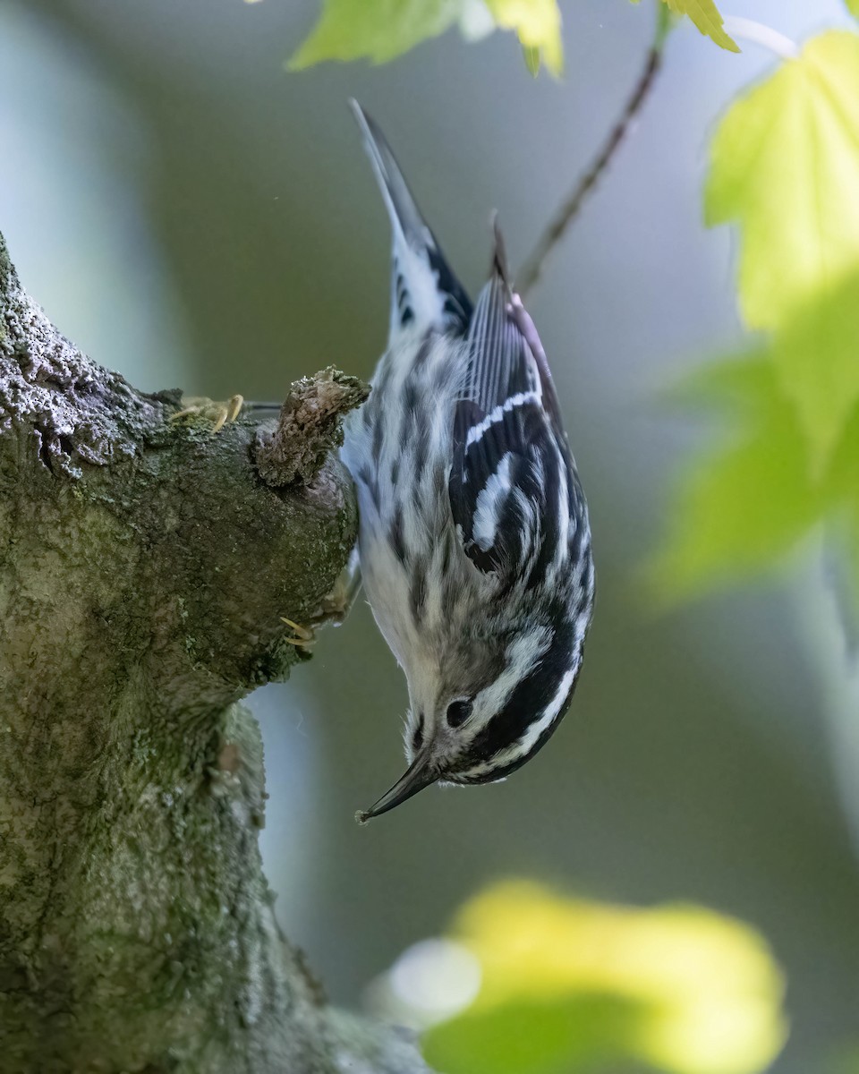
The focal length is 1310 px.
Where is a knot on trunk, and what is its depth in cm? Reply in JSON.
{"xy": [307, 426], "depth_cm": 20.3}
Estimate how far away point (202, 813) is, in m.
0.230
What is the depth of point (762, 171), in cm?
24.4
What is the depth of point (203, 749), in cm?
23.1
